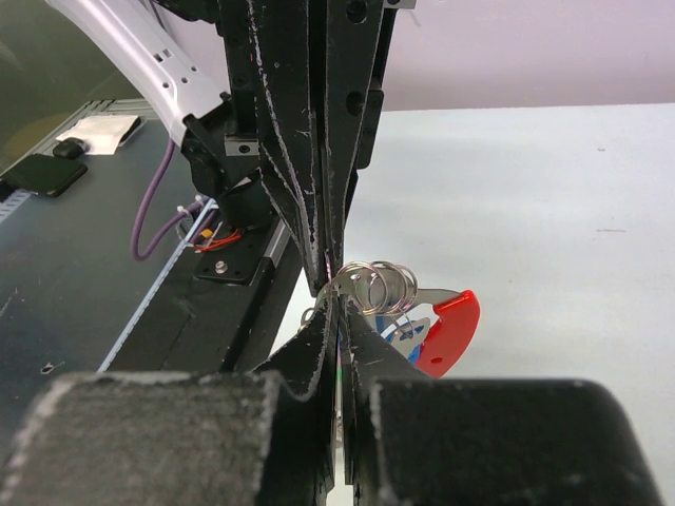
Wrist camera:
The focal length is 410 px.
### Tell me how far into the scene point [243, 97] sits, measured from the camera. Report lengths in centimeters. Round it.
20 cm

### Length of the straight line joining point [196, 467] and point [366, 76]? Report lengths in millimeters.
163 mm

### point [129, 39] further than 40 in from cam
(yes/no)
No

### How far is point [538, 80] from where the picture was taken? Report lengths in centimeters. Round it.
60 cm

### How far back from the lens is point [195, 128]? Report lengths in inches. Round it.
16 in

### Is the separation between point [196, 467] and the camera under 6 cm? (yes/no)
Yes

